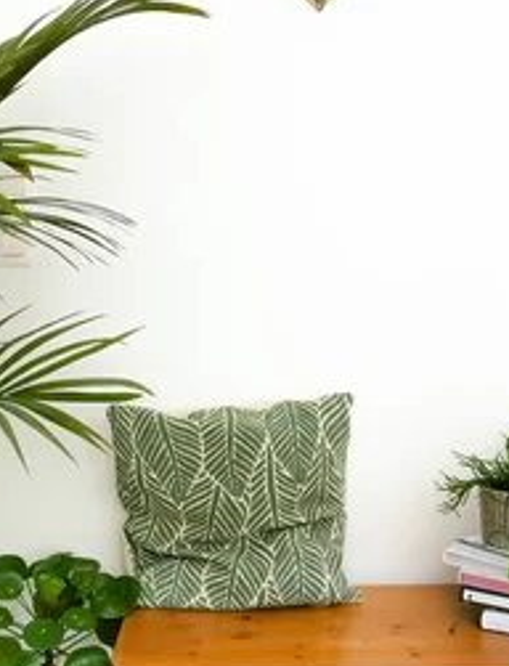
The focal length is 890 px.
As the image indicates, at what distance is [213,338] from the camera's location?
1.82 m

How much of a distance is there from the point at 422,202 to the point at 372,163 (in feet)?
0.43

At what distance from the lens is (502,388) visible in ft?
6.06

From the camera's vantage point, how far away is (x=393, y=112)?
5.99 feet

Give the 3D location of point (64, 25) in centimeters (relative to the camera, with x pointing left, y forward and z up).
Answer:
(27, 127, 44)

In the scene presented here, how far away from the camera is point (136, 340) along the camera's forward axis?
71.5 inches

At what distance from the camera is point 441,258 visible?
1.84 meters

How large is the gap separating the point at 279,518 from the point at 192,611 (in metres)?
0.23

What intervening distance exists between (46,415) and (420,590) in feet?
2.76

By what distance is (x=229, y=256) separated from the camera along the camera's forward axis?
5.96 feet

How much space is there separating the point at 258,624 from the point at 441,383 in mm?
627

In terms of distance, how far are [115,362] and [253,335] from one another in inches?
11.4

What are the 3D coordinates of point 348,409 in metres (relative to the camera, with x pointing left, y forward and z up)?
(-0.18, 1.71, -0.15)

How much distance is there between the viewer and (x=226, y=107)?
181cm

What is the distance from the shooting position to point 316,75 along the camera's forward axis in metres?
1.82

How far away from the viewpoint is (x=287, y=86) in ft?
5.96

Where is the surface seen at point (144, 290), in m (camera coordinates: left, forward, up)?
(0.23, 1.81, 0.09)

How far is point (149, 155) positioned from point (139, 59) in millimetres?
194
